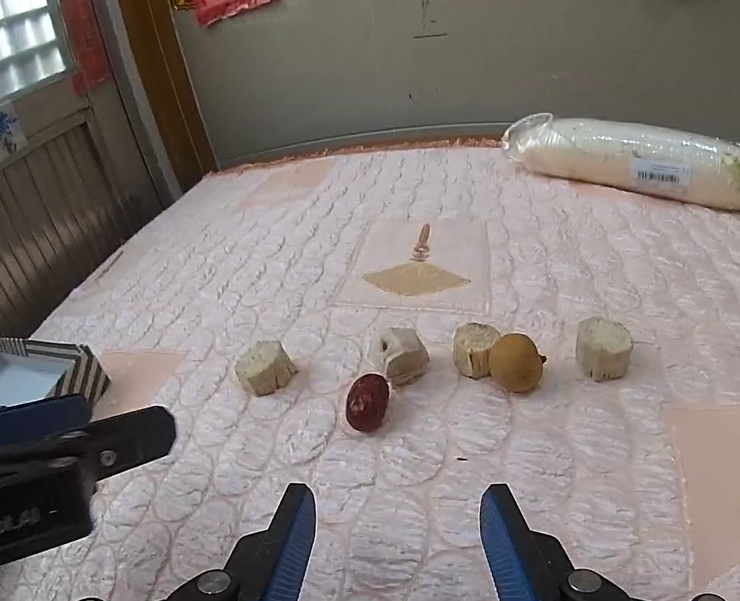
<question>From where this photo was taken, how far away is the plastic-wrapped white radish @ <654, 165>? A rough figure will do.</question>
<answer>About 0.33 m.</answer>
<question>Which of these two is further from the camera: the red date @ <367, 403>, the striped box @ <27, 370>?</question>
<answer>The striped box.</answer>
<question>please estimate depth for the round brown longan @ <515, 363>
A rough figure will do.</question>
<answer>About 0.19 m.</answer>
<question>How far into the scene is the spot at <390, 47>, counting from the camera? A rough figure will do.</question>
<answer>About 0.64 m.</answer>
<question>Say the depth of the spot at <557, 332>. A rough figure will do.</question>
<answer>About 0.23 m.</answer>
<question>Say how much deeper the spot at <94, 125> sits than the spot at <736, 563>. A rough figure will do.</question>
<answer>About 0.50 m.</answer>
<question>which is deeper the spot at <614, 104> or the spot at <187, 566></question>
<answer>The spot at <614, 104>.</answer>
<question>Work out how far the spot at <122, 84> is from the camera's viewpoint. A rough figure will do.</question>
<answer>About 0.65 m.</answer>
